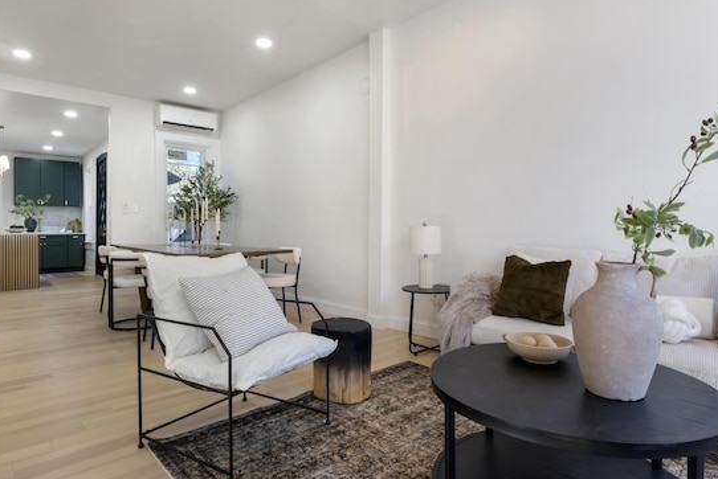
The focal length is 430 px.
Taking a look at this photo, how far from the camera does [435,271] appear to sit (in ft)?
12.4

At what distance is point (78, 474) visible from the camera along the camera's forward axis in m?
1.76

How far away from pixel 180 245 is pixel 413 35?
3343 millimetres

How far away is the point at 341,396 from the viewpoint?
243 centimetres

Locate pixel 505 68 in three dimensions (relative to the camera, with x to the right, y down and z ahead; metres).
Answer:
(1.12, -1.32, 3.28)

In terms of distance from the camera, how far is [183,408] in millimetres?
2380

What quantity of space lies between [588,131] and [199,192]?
5.12 m

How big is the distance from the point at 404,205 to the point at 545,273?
1662 mm

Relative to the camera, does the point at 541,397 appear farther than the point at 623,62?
No

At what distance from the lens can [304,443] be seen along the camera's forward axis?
197 cm

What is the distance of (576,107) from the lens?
2.90 metres

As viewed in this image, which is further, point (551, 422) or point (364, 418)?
point (364, 418)

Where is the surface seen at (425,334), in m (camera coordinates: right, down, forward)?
(0.60, 0.84, 3.84)

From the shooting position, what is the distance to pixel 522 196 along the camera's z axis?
10.4 ft

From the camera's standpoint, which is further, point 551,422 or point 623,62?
point 623,62

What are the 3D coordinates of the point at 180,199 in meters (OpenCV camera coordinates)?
(-2.60, -0.59, 6.36)

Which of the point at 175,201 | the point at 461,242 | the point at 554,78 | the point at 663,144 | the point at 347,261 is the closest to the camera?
the point at 663,144

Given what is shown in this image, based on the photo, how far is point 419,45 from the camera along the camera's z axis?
3.89 m

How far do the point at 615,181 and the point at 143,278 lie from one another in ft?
13.6

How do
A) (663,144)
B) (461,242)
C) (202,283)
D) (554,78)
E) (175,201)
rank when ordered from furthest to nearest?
(175,201) → (461,242) → (554,78) → (663,144) → (202,283)

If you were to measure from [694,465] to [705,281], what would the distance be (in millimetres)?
1531

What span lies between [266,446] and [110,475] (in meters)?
0.61

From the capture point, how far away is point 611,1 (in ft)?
8.96
